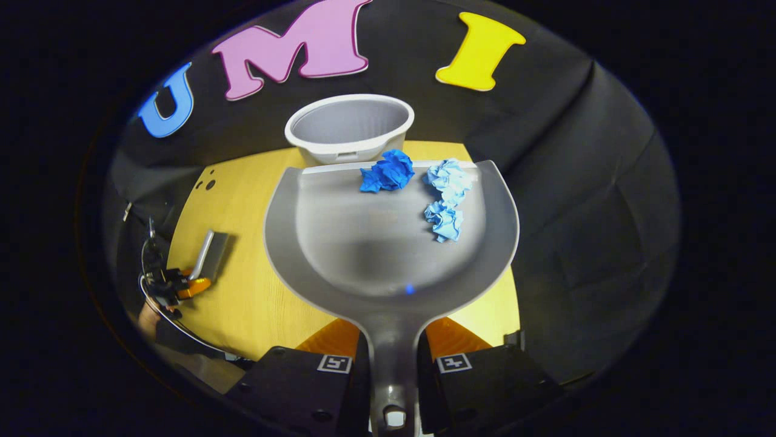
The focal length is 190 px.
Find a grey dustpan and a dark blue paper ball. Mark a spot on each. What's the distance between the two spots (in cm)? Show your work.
Grey dustpan: at (376, 255), depth ~ 16.2 cm
Dark blue paper ball: at (388, 172), depth ~ 16.4 cm
Gap in the image plane ~ 8.2 cm
Depth gap = 16.4 - 16.2 = 0.2 cm
Distance = sqrt(gap in the image plane**2 + depth gap**2) = sqrt(8.2**2 + 0.2**2) = 8.2 cm
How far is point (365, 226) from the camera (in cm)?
17.3
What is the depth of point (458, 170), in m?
0.17
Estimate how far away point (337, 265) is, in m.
0.16
